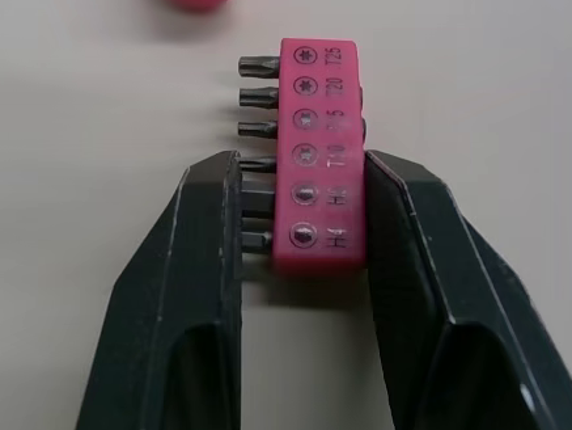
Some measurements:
Check which of pixel (299, 223) and pixel (465, 380) is farther from the camera. pixel (299, 223)
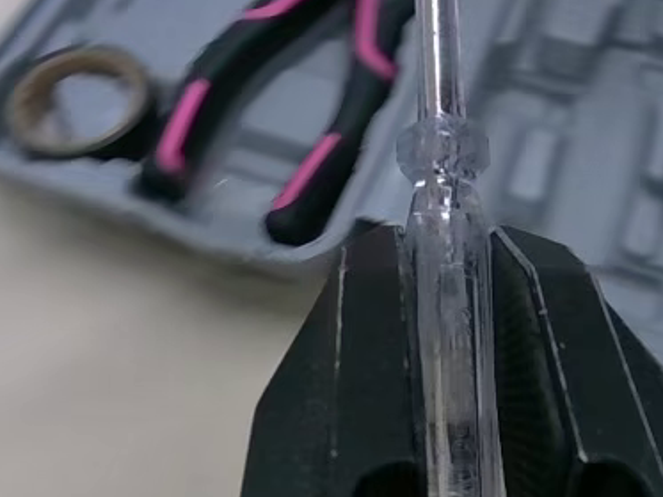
Check which of pixel (287, 151) and pixel (468, 178) is farther from the camera. pixel (287, 151)
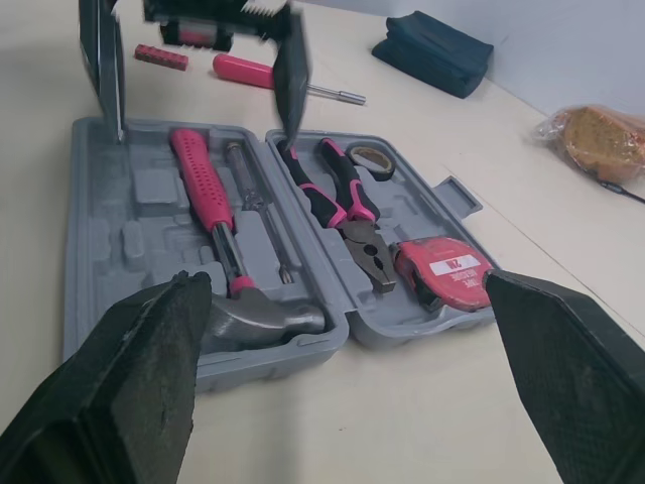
Check which of the pliers at (349, 208) and the pink screwdriver at (242, 70) is farther from the camera. pink screwdriver
